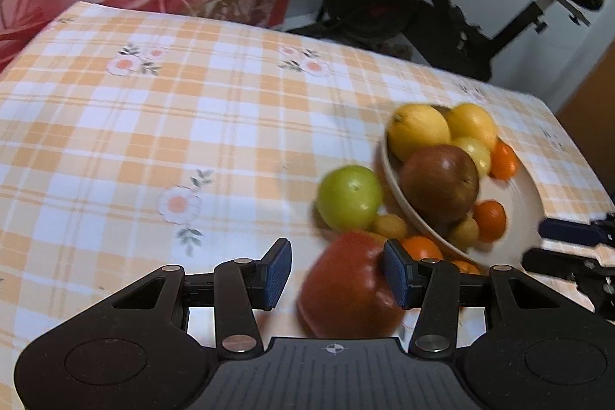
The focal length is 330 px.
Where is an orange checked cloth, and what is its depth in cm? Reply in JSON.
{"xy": [144, 134], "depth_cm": 22.8}
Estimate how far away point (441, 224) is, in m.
0.241
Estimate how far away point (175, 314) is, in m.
0.071
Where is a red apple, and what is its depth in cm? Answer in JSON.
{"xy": [349, 290], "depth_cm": 14.2}
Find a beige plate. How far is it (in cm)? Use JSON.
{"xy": [524, 196], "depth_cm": 31.8}
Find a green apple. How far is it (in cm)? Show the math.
Position in the image: (349, 198)
Opposite edges: (314, 202), (383, 195)
Size in pixels = √((383 − 314)² + (202 − 195)²) = 69 px
True size ≈ 4.7 cm
Depth = focal length × true size / size in pixels = 330 × 4.7 / 69 = 22.5 cm
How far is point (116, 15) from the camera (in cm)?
31.7
